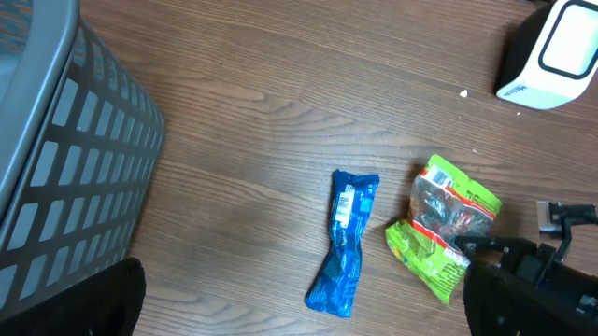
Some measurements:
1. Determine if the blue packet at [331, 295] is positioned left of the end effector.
no
